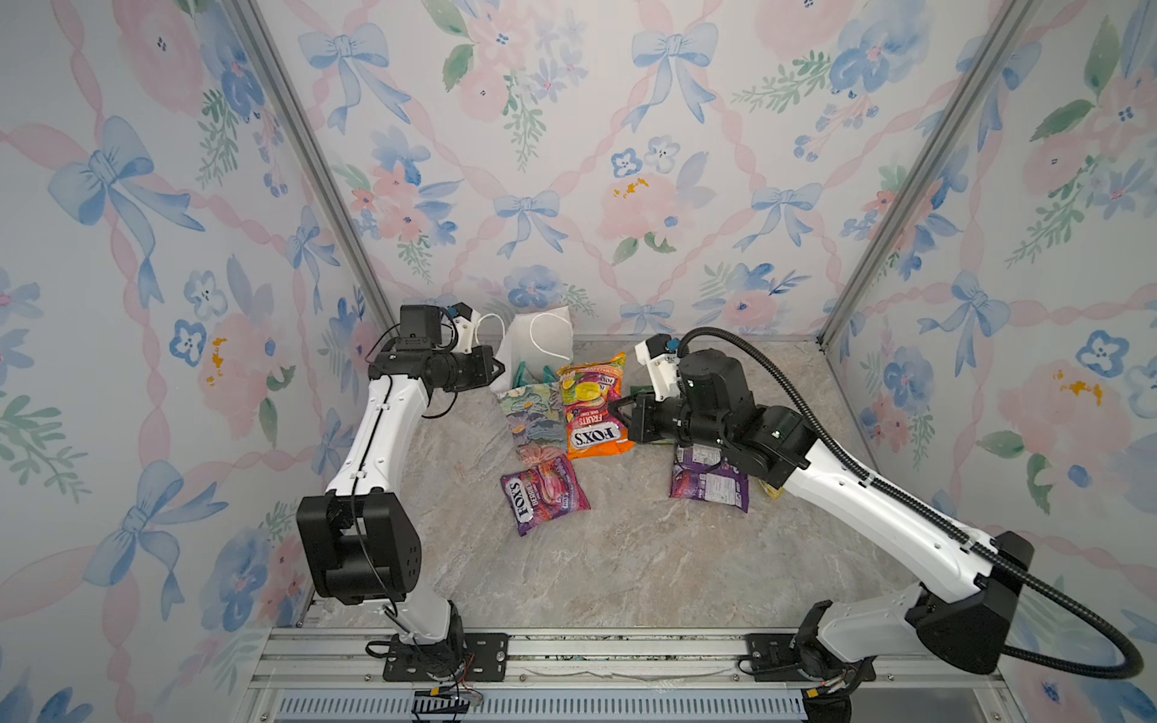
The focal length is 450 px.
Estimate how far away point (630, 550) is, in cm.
87.1
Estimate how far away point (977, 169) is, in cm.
80.0
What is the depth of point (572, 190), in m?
0.961
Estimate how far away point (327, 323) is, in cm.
96.4
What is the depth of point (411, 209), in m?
0.980
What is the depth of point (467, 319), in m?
0.773
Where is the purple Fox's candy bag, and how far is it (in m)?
(540, 494), 0.905 m
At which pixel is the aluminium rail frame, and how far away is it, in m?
(375, 671), 0.742 m
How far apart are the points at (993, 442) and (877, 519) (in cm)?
51.0
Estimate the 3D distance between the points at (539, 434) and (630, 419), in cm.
30.1
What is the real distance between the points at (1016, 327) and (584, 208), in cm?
80.1
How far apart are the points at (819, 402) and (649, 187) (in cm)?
65.0
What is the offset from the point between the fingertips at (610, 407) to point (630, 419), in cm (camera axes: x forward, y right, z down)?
-2.5, 2.8, 1.7
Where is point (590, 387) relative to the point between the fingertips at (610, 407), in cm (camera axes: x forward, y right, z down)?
1.7, -3.0, -3.2
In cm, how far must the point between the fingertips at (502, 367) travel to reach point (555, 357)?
10.5
